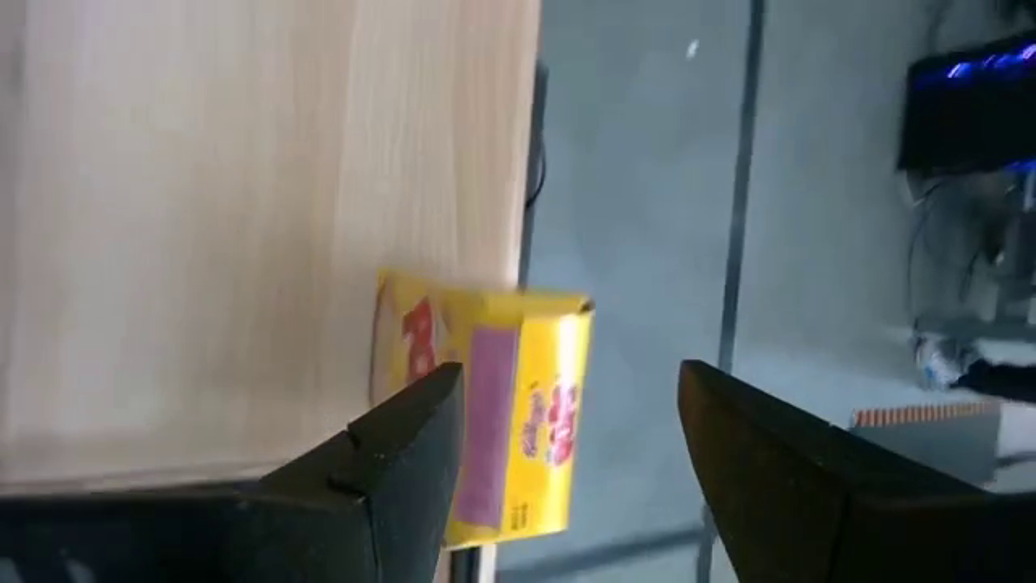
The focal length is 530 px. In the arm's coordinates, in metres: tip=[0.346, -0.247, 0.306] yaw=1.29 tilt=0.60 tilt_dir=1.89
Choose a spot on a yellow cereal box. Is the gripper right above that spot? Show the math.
Yellow cereal box: at (502, 405)
Where the gripper would land: (498, 356)
Gap right in the picture ≈ 0.002 m
Gap up in the picture ≈ -0.014 m
Picture right, in the arm's axes = (cos(yaw), sin(yaw)) = (cos(1.29), sin(1.29)) = (0.277, 0.961)
Picture up, in the arm's axes = (-sin(yaw), cos(yaw)) = (-0.961, 0.277)
Move = gap right · picture right + gap up · picture up = 0.002 · (0.277, 0.961) + (-0.014) · (-0.961, 0.277) = (0.014, -0.002) m
New position = tip + move = (0.346, -0.247) + (0.014, -0.002) = (0.360, -0.249) m
Length of the move = √(0.014² + (-0.002)²) = 0.014 m
Lined up (within 0.02 m)? 0.014 < 0.02, so yes
